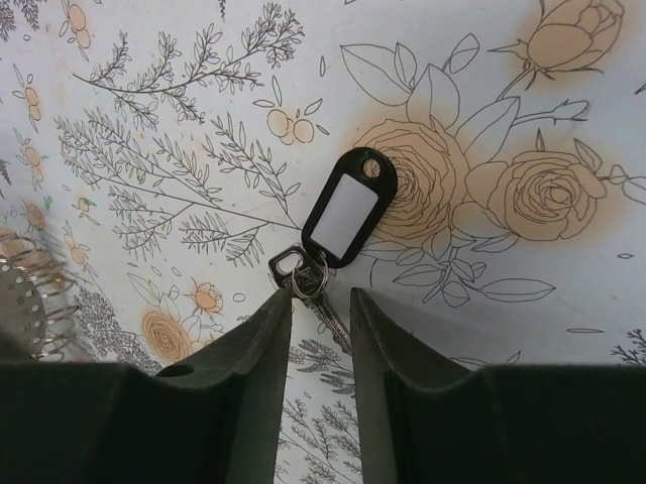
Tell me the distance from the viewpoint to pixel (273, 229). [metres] 0.159 m
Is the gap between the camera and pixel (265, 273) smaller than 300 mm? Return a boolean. true
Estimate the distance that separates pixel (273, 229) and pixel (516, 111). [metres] 0.094 m
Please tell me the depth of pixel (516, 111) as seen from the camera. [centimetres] 10.4 cm
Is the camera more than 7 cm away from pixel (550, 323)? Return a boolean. true
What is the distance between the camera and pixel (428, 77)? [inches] 4.4 in
